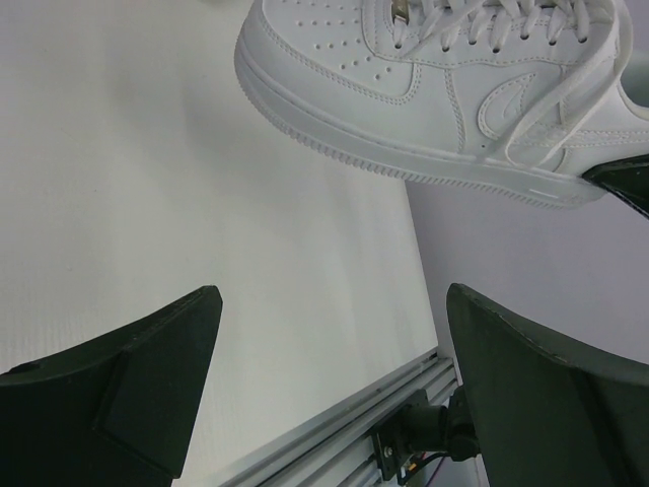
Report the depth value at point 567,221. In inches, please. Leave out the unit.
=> 29.9
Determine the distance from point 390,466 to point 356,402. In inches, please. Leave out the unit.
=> 4.0
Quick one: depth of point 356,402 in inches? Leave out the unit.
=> 20.2
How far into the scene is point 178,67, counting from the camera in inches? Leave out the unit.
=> 14.8
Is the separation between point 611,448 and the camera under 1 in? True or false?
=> false
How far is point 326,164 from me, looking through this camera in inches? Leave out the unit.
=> 22.9
